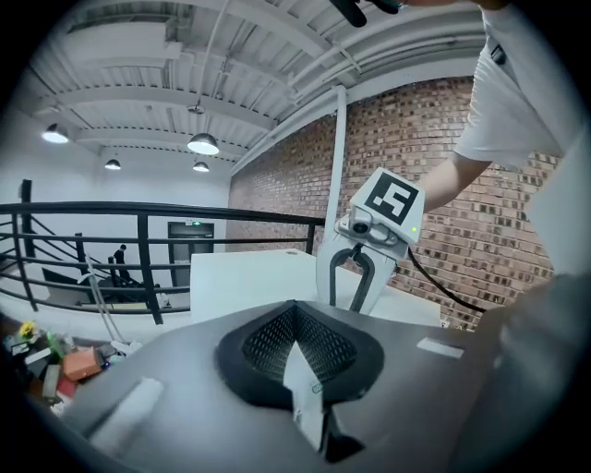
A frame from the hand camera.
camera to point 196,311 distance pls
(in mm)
240mm
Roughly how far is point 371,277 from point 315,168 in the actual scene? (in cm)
176.5cm
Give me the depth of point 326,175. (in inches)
60.5in
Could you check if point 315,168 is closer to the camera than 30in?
no
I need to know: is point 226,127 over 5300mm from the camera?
no
